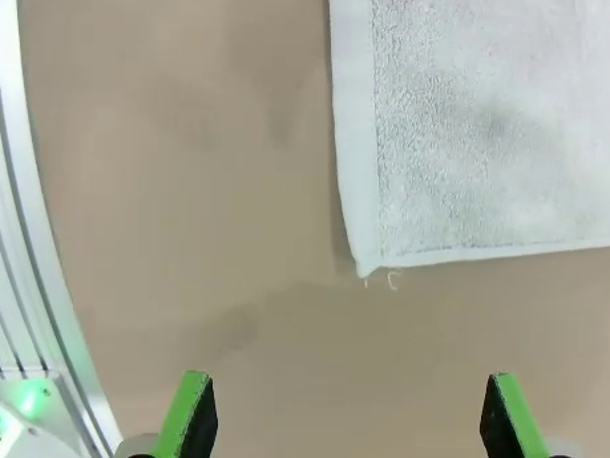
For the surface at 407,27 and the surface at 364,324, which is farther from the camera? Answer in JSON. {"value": "surface at 364,324"}
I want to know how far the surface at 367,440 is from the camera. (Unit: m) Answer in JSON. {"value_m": 0.273}
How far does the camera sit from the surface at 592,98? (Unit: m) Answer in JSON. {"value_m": 0.207}
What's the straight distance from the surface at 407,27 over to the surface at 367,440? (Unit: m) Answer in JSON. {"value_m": 0.231}
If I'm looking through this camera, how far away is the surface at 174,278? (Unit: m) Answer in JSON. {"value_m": 0.229}
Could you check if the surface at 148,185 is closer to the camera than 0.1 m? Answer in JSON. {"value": false}
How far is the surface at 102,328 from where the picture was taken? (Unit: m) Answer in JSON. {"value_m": 0.236}
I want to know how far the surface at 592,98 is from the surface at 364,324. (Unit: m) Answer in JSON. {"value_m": 0.167}
